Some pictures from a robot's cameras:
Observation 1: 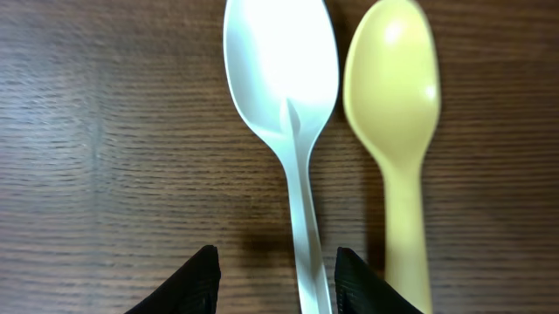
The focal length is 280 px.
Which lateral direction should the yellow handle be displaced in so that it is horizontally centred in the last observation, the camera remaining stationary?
Left.

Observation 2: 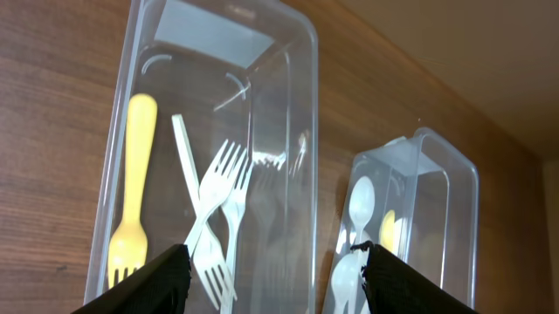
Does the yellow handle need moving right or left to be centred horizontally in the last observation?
Right.

